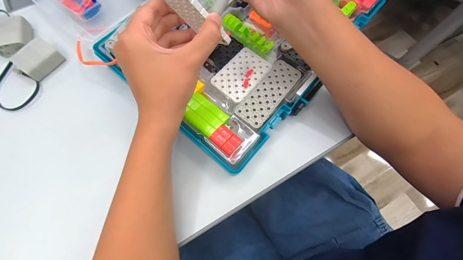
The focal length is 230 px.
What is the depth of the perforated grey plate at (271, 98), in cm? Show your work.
Opposite edges: (292, 66), (244, 120)
Actual size: about 9.3 cm
Size in pixels = sqrt((292 - 244)^2 + (120 - 66)^2) = 72 px
Depth = focal length * actual size / size in pixels = 230 * 9.3 / 72 = 29.7 cm
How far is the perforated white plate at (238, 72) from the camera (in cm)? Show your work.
Opposite edges: (259, 55), (223, 93)
Actual size: about 6.9 cm
Size in pixels = sqrt((259 - 223)^2 + (93 - 55)^2) = 52 px
Depth = focal length * actual size / size in pixels = 230 * 6.9 / 52 = 30.5 cm
